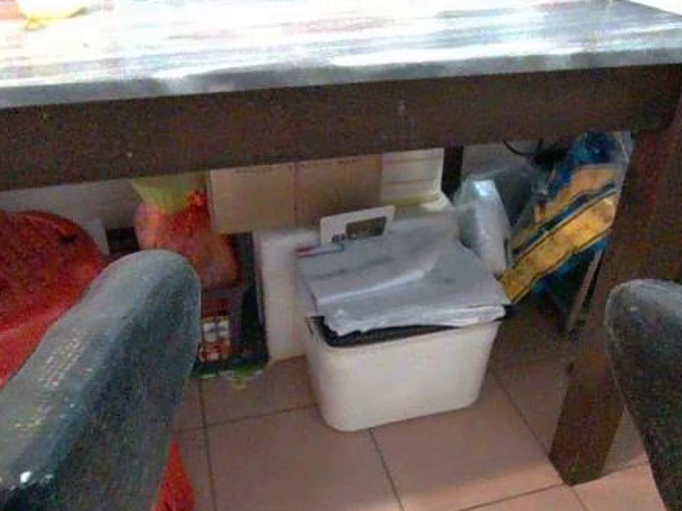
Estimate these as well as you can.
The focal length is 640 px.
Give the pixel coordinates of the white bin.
(404, 380)
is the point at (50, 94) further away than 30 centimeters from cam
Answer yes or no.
Yes
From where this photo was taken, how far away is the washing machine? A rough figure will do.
I can't see the washing machine here.
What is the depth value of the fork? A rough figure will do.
The camera can't see the fork from here.
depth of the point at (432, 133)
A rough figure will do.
58 centimeters
